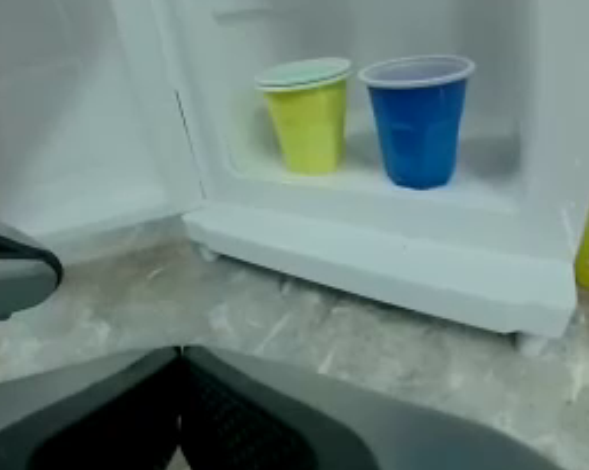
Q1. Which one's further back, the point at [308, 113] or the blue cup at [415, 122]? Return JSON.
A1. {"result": "point at [308, 113]"}

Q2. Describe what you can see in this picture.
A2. A small white fridge stands open on a mottled grey surface. Inside it are a yellow-green cup and a blue cup, side by side. Dark gripper fingers show along the bottom, and part of something yellow shows at the right edge.

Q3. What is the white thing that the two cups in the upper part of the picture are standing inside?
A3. A small fridge with its door open

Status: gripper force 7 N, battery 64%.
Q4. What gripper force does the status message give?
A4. 7 N

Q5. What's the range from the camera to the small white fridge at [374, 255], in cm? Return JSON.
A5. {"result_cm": 24.9}

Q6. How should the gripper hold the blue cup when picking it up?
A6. Gently, by its sides

